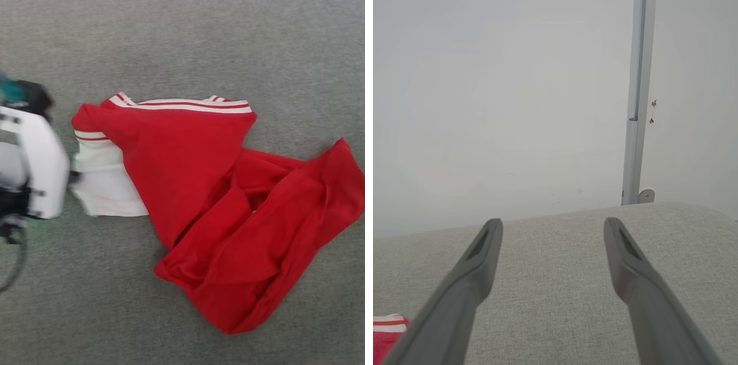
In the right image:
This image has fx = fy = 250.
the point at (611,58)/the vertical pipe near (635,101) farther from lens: The vertical pipe near (635,101)
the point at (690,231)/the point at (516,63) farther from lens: The point at (516,63)
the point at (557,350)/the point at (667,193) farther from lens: The point at (667,193)
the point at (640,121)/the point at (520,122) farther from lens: The point at (640,121)
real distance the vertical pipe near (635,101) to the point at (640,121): 51 millimetres
